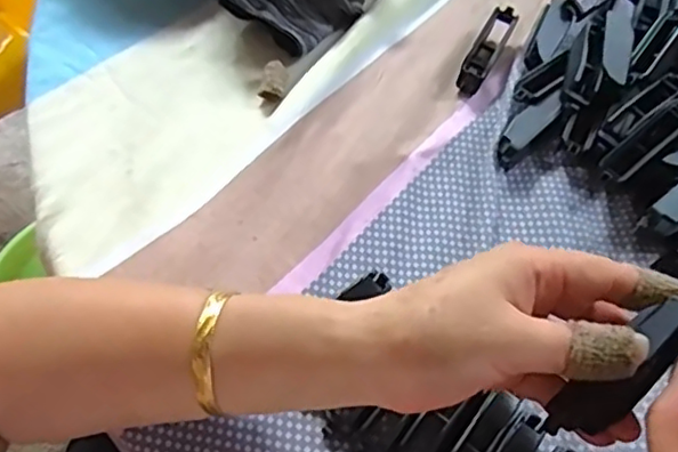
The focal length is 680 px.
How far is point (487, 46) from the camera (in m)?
0.45
